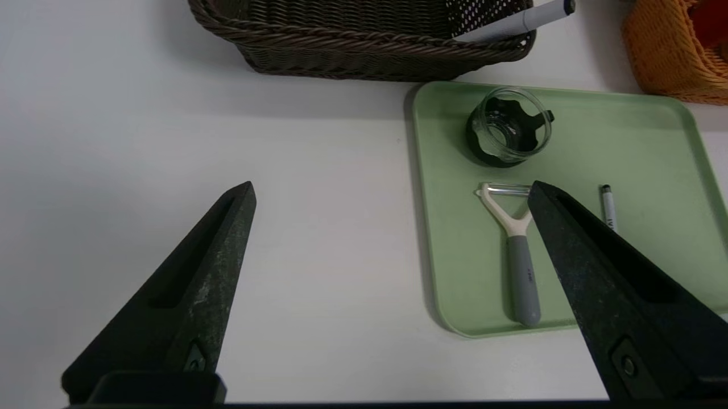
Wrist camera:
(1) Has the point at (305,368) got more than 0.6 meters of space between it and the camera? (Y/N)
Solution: N
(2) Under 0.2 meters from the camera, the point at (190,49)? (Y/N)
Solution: N
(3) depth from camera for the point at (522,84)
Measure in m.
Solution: 0.444
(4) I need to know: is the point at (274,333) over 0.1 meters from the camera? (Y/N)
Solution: Y
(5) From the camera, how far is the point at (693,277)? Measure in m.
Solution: 0.405
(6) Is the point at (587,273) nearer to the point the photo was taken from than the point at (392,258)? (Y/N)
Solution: Y
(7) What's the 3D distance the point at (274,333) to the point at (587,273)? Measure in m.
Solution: 0.270
